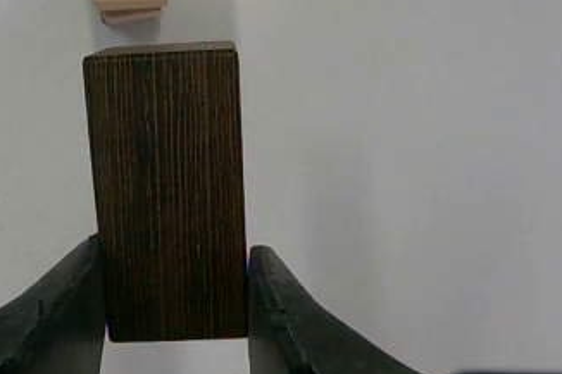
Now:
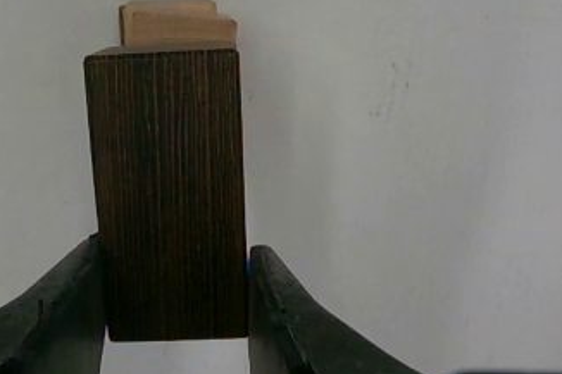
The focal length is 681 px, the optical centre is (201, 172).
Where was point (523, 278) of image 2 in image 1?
[454, 118]
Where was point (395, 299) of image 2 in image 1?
[346, 147]
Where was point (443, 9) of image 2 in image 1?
out of view
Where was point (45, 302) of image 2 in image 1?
on the gripper
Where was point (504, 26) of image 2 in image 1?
out of view
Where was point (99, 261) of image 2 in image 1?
on the gripper
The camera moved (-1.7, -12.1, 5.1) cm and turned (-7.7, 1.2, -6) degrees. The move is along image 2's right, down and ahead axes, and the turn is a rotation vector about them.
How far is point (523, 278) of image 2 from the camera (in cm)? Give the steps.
Match in image 1: (454, 118)
Lens distortion: small
With the camera's turn undone = (454, 118) rotated by (7.7, -1.2, 6) degrees = (451, 52)
Shift in y = 52 - 278 = -226 px
Pixels from centre = 52 - 172 = -120 px
Depth = (focal length * move down - pixels from centre * move ahead) / shift = (681 * (-12.1) - (-120) * 5.1) / (-226) = (-8240.1 - (-612)) / (-226) = -7628.1 / (-226) = 33.8 cm
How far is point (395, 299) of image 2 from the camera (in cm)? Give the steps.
Match in image 1: (346, 147)
Lens distortion: small
With the camera's turn undone = (346, 147) rotated by (7.7, -1.2, 6) degrees = (340, 70)
Shift in y = 70 - 299 = -229 px
Pixels from centre = 70 - 172 = -102 px
Depth = (focal length * move down - pixels from centre * move ahead) / shift = (681 * (-12.1) - (-102) * 5.1) / (-229) = (-8240.1 - (-520.2)) / (-229) = -7719.9 / (-229) = 33.7 cm
